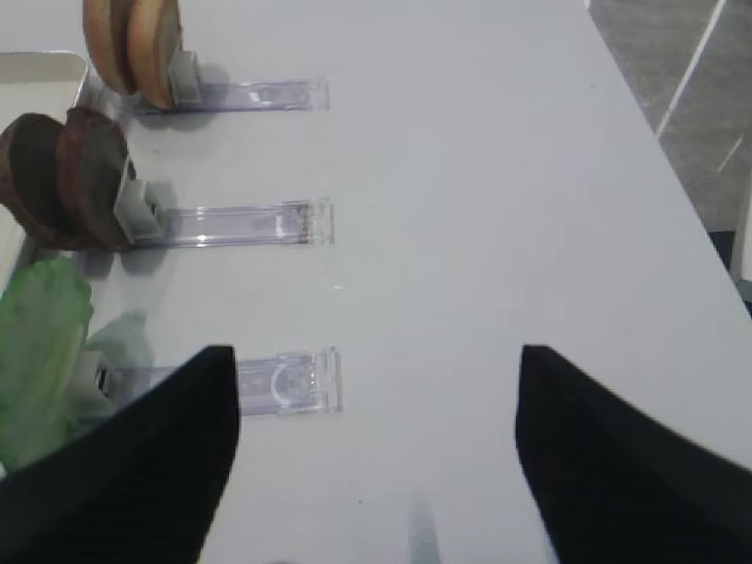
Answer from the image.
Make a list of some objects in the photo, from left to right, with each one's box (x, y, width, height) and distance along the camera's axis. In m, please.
- dark brown patty: [0, 114, 89, 136]; 0.344 m
- white tray: [0, 52, 88, 238]; 0.508 m
- green lettuce leaf: [0, 258, 93, 213]; 0.281 m
- dark brown patty: [56, 108, 73, 143]; 0.344 m
- light brown bun: [83, 0, 53, 95]; 0.410 m
- clear plastic rail: [118, 348, 225, 68]; 0.344 m
- light brown bun: [128, 0, 53, 109]; 0.420 m
- clear plastic rail: [134, 199, 200, 49]; 0.420 m
- clear plastic rail: [134, 79, 195, 36]; 0.509 m

